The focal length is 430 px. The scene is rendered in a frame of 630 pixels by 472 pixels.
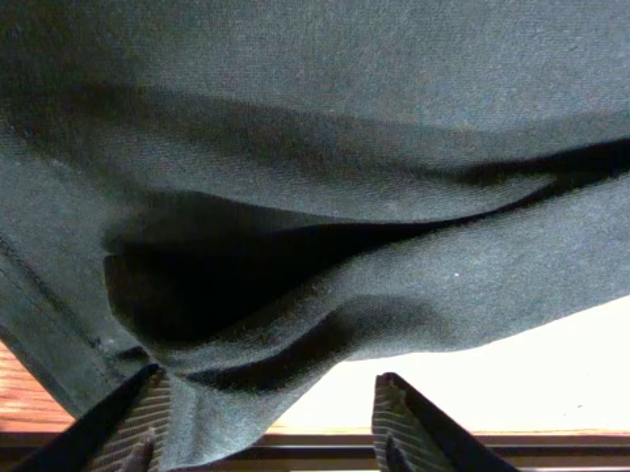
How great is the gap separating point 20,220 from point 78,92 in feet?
0.145

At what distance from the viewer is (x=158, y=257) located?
0.393ft

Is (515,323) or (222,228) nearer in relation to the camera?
(222,228)

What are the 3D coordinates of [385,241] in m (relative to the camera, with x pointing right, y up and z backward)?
(0.020, -0.002, -0.126)

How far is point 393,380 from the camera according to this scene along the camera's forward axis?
8.7 centimetres

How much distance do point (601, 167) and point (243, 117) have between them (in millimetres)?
99

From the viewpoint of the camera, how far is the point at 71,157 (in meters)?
0.096

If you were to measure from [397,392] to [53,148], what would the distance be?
0.092m

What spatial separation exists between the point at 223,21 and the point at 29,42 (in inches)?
1.57

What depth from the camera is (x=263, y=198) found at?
110 mm

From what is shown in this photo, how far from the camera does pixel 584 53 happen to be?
102 mm

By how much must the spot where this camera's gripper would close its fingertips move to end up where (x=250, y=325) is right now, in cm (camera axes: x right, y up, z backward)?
(-0.6, 1.2, -0.9)

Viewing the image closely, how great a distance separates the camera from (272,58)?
9.1cm

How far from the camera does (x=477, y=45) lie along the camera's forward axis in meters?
0.097

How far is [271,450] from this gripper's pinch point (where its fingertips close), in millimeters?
159

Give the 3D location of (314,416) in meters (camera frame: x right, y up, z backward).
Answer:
(-0.001, -0.093, -0.220)

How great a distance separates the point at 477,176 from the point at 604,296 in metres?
0.063

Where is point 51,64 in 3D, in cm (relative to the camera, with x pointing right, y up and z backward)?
(-5.5, 3.6, -8.4)

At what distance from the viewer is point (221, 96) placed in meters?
0.095

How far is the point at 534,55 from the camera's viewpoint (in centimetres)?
10.1

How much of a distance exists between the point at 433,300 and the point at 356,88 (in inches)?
2.55

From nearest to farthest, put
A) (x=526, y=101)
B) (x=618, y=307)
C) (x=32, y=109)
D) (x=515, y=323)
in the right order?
(x=32, y=109) < (x=526, y=101) < (x=515, y=323) < (x=618, y=307)

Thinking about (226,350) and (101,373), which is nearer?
(226,350)

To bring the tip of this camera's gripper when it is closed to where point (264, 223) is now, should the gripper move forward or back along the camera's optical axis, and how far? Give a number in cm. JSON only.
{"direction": "forward", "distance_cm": 2.7}

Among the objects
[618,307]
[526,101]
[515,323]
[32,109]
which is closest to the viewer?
[32,109]

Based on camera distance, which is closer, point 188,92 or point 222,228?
point 188,92

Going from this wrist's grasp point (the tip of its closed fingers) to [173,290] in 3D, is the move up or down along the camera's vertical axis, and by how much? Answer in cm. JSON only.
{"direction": "up", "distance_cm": 1.9}
